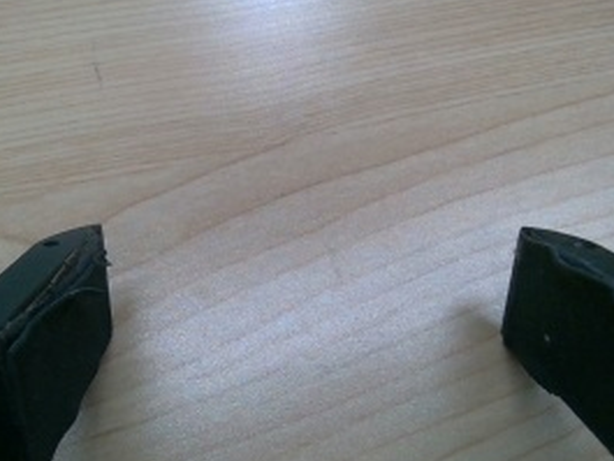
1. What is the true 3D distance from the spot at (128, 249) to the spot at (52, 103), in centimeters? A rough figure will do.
Approximately 5 cm.
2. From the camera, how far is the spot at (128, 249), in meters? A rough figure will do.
Around 0.11 m.
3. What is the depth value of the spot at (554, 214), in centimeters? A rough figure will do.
Somewhere near 12 cm.
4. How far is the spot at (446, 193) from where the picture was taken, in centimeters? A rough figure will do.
About 12 cm.
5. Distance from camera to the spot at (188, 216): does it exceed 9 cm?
yes
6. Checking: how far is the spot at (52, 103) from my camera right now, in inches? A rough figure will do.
5 in.
